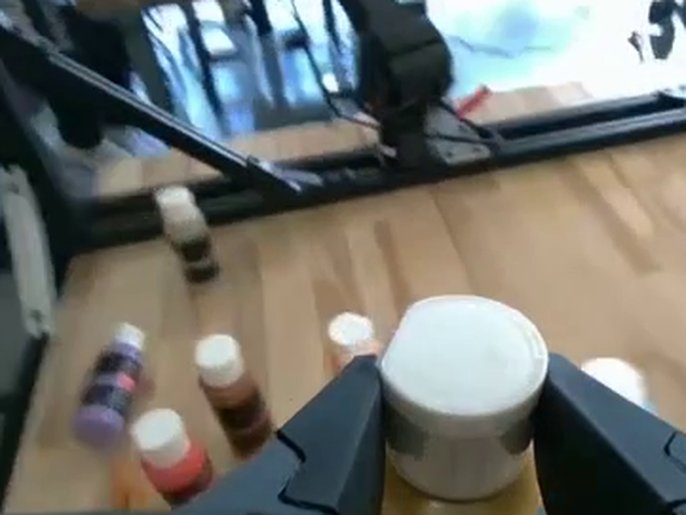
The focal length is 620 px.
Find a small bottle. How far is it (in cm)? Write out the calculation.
Pixel: (227, 381)
Endpoints: (211, 404), (256, 383)
Size in the image = √((256 − 211)² + (404 − 383)²) = 50 px
True size ≈ 3.0 cm
Distance = focal length × true size / size in the image = 620 × 3.0 / 50 = 37.2 cm
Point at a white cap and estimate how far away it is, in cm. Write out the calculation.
Pixel: (158, 430)
Endpoints: (151, 412), (171, 465)
Size in the image = √((171 − 151)² + (465 − 412)²) = 57 px
True size ≈ 3.2 cm
Distance = focal length × true size / size in the image = 620 × 3.2 / 57 = 34.8 cm
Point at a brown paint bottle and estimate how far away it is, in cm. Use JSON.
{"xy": [466, 360], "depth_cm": 9.4}
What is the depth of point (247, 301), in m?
0.557
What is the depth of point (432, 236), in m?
0.608
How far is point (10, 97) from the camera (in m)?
0.519
